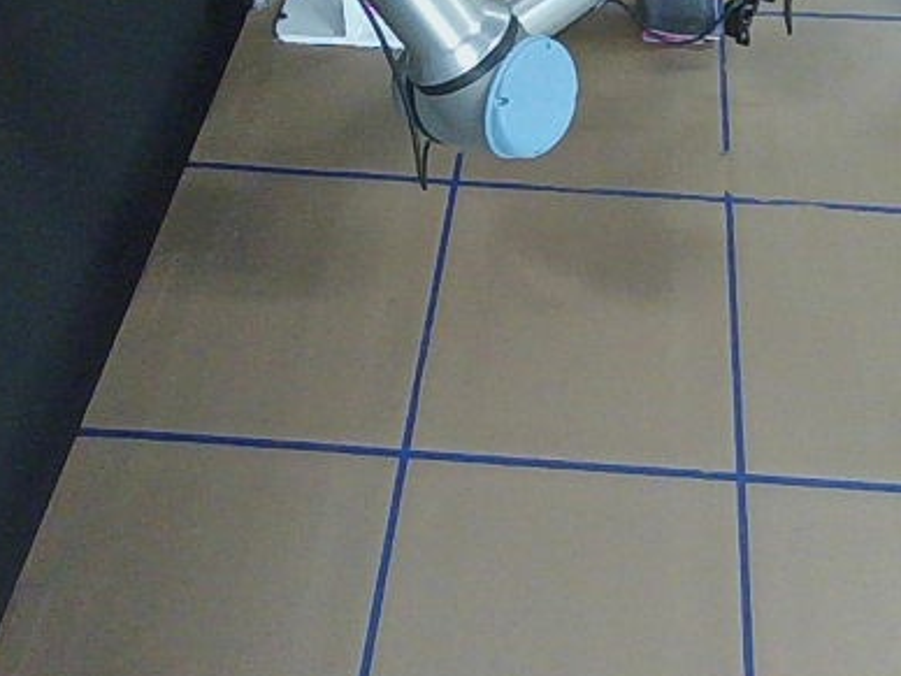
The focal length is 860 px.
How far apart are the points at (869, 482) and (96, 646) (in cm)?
86.9
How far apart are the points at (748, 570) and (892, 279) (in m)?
0.444
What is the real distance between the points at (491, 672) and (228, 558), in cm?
31.9
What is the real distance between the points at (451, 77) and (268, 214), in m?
0.580
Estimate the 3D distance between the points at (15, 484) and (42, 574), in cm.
18.1
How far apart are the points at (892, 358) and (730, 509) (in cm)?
29.8
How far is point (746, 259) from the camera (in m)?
1.182
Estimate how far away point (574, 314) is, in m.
1.129
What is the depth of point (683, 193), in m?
1.244
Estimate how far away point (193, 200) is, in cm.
123.1
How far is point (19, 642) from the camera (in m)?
0.907
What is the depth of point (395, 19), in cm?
73.7
